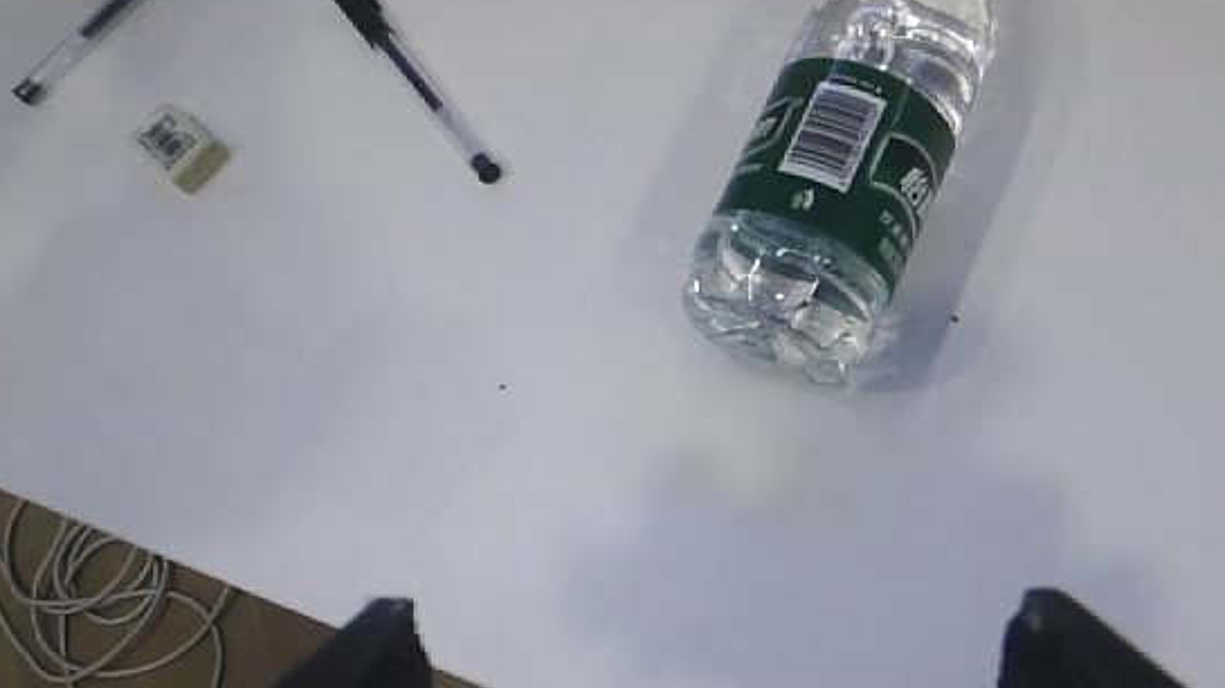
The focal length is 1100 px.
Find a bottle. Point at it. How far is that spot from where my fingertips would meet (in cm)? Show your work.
Where the fingertips would meet: pixel (706, 623), depth ≈ 12.1 cm
Bottle: pixel (859, 147), depth ≈ 31.6 cm
Ahead = object depth − fingertip depth = 31.6 − 12.1 = 19.5 cm
Right of the fingertips ≈ 4.2 cm
Down from the fingertips ≈ -9.6 cm
Straight-line distance = √(ahead² + right² + down²) = √(19.5² + 4.2² + (-9.6)²) = 22.1 cm
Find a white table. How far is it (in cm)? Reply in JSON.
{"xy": [1163, 394], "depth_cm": 33.1}
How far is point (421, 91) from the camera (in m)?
0.43
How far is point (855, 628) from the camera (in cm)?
32.7
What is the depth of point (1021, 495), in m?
0.33
